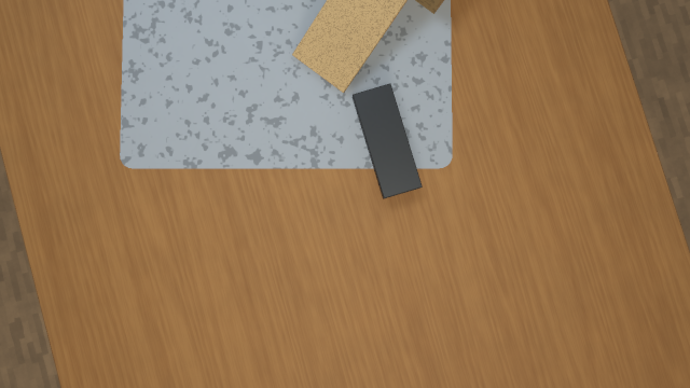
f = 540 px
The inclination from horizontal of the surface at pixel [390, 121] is 0 deg.
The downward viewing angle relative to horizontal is 87 deg.
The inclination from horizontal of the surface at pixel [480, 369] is 0 deg.
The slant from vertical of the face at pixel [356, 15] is 72 deg.
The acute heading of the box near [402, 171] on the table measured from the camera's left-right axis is 73 deg.
